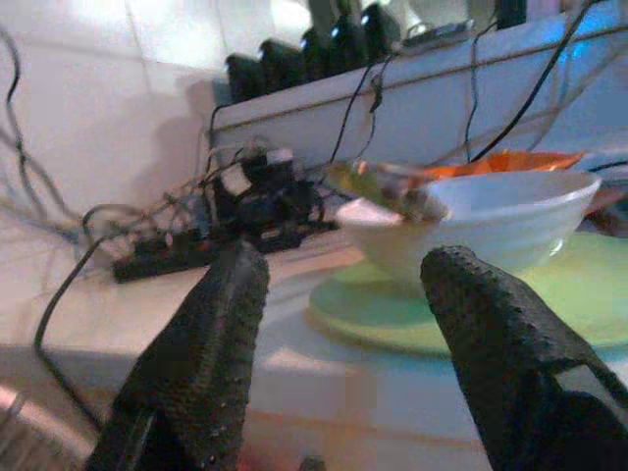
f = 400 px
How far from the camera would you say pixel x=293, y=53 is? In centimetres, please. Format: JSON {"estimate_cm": 80.1}
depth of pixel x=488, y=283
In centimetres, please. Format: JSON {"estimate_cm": 7.7}
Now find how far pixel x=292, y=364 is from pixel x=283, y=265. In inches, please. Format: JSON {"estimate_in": 8.5}
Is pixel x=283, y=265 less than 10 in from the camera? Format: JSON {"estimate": false}
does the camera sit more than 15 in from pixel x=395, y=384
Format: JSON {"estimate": false}
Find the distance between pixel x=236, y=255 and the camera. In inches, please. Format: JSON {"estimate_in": 3.7}
